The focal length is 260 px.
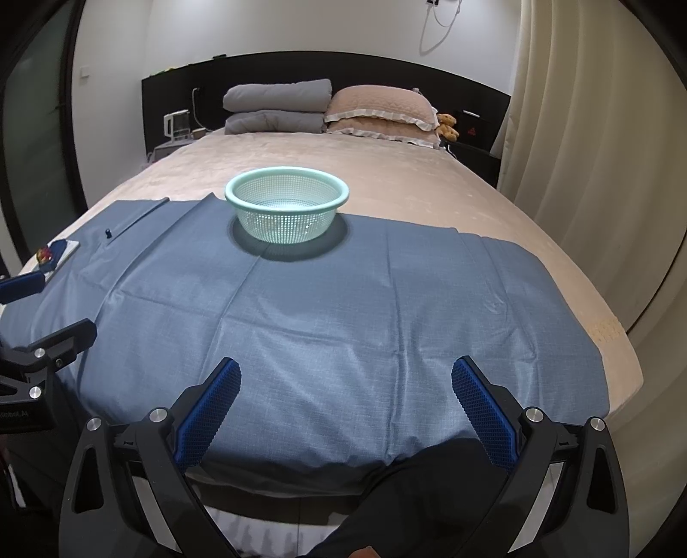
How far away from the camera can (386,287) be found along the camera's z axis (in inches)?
14.26

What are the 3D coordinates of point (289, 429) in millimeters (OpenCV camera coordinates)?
(-51, 137, 222)

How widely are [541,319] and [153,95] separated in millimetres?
2724

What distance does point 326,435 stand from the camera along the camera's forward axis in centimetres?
22.3

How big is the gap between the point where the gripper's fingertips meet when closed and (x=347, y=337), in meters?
0.164

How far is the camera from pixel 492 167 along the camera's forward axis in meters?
1.536

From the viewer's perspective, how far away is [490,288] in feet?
1.240

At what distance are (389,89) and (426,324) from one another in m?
1.608

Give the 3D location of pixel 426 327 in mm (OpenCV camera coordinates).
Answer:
(103, 51, 312)

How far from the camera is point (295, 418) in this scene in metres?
0.228

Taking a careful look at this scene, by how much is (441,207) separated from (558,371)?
472 millimetres

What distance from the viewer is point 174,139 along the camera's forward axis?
140.3 centimetres

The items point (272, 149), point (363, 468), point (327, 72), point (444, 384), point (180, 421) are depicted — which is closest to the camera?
point (180, 421)

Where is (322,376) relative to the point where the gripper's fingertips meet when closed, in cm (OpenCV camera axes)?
(-2.2, 5.5, 12.9)

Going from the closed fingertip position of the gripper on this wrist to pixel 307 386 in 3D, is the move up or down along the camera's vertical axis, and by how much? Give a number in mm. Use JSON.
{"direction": "down", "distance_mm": 63}

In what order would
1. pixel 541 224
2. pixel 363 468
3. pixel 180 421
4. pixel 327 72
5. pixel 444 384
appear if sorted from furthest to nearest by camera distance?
1. pixel 327 72
2. pixel 541 224
3. pixel 444 384
4. pixel 363 468
5. pixel 180 421

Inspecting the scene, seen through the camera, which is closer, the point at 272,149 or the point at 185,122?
the point at 272,149

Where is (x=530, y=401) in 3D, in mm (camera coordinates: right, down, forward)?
(226, 139, 237)

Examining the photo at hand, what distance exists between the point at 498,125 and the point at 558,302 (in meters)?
1.918

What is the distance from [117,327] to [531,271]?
70.9cm

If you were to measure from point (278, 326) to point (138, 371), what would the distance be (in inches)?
7.31

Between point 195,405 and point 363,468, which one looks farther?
point 363,468

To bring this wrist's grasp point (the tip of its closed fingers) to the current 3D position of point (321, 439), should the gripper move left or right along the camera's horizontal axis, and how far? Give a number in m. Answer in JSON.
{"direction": "left", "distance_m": 0.021}

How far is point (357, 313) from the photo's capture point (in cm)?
32.1

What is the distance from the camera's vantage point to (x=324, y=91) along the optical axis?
3.972 feet

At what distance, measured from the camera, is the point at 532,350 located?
0.936 ft

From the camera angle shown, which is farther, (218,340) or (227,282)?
(227,282)
